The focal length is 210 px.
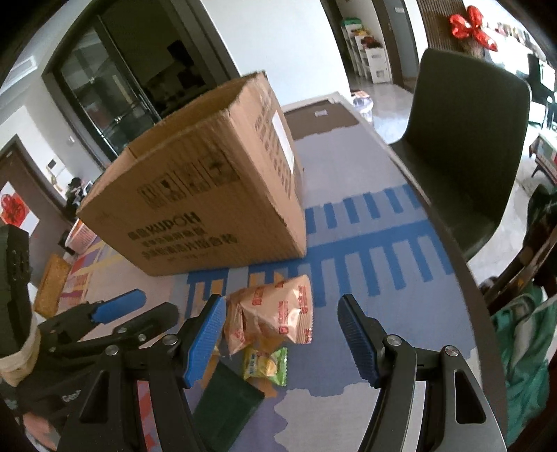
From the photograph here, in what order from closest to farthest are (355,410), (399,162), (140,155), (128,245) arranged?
(355,410) → (128,245) → (399,162) → (140,155)

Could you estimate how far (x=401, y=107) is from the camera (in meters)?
1.751

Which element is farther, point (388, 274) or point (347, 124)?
point (347, 124)

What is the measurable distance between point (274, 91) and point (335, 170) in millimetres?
1140

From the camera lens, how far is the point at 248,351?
0.157m

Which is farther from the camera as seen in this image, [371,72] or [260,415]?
[371,72]

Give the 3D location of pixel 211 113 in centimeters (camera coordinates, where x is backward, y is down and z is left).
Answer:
(-21.5, -15.1, 8.3)

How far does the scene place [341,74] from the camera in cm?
96.3

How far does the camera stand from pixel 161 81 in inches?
96.23

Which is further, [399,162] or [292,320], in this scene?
[399,162]

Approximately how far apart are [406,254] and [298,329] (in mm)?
114

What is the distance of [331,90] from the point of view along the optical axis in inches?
41.29

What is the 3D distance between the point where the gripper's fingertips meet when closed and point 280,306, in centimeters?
2.4

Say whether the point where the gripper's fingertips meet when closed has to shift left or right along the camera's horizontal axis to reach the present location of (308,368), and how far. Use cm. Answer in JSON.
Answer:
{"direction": "right", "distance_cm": 2.0}

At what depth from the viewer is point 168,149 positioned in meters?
0.105

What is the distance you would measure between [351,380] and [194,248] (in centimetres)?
17.9

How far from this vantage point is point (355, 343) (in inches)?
3.35

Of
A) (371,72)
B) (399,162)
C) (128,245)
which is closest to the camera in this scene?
(128,245)

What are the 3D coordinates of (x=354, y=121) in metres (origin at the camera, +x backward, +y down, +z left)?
(-0.338, -0.218, -0.135)

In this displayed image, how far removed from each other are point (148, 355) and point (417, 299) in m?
0.178

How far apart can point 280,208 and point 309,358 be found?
117 millimetres

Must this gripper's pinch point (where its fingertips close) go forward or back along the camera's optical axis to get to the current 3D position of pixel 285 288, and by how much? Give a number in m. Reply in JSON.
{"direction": "forward", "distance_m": 0.036}

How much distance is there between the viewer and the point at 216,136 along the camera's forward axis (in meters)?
0.101

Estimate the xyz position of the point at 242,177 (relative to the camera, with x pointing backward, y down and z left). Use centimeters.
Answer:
(-12.4, -3.7, 2.3)

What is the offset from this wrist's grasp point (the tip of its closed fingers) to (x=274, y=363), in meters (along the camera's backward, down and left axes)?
(-0.013, 0.056, 0.007)

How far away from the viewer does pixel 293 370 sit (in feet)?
0.476
